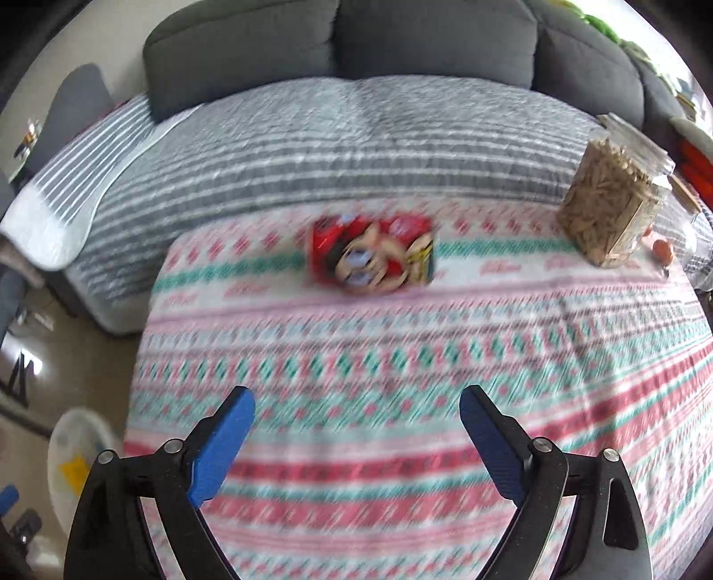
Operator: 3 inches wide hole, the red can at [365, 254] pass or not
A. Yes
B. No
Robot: A
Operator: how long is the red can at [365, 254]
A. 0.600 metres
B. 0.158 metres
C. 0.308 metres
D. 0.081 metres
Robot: D
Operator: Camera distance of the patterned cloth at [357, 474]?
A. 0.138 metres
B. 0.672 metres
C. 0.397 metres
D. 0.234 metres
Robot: A
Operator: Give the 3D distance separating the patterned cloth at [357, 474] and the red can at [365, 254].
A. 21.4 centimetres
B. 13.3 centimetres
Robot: B
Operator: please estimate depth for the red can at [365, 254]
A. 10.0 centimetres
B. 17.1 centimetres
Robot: B
